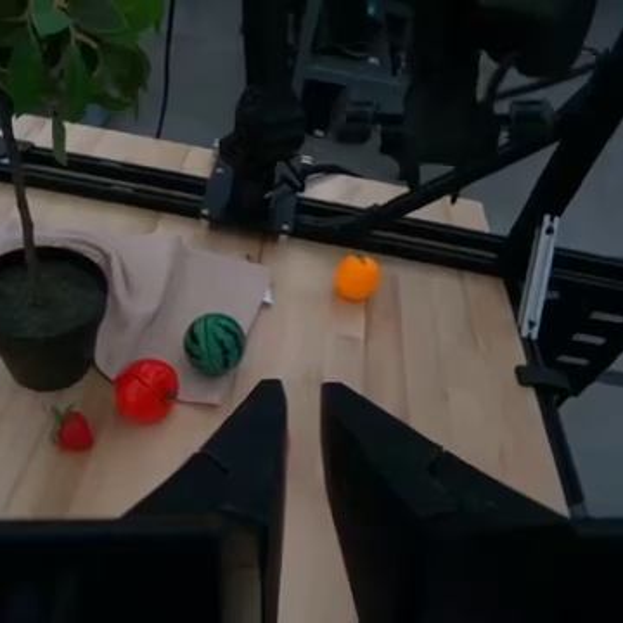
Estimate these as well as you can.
What planar move lines the claw up with the potted plant, no forward motion?
a. 4.5 inches to the right, 3.2 inches down
b. 4.5 inches to the left, 3.2 inches down
c. 4.5 inches to the left, 3.2 inches up
d. 4.5 inches to the right, 3.2 inches up

c. 4.5 inches to the left, 3.2 inches up

What distance lies between the red fruit at (147,386) and the tips of the gripper?
a. 33.6 inches
b. 3.8 inches
c. 16.2 inches
d. 7.8 inches

c. 16.2 inches

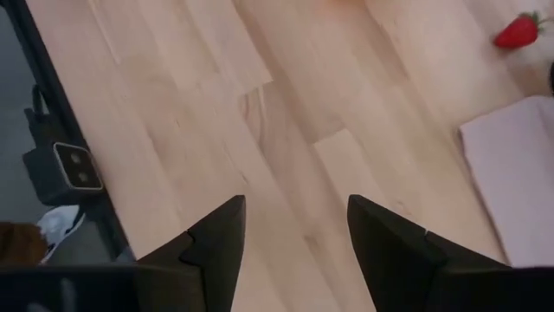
What planar move lines the claw up with the red fruit, no forward motion?
a. 10.0 inches to the left, 3.0 inches up
b. 10.0 inches to the right, 3.0 inches down
c. 10.0 inches to the right, 3.0 inches up
d. 10.0 inches to the left, 3.0 inches down

c. 10.0 inches to the right, 3.0 inches up

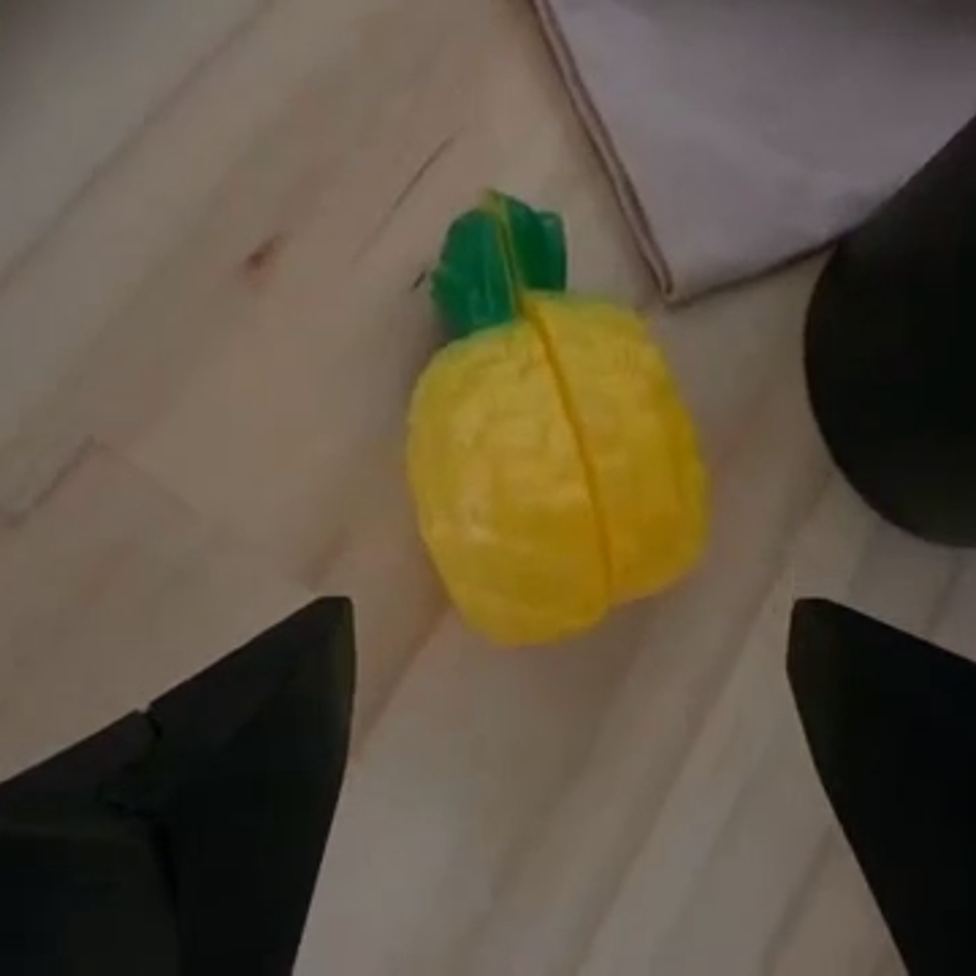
What planar move lines the claw up with the yellow plastic pineapple, no forward motion in inches?

0.1 inches to the left, 0.7 inches up

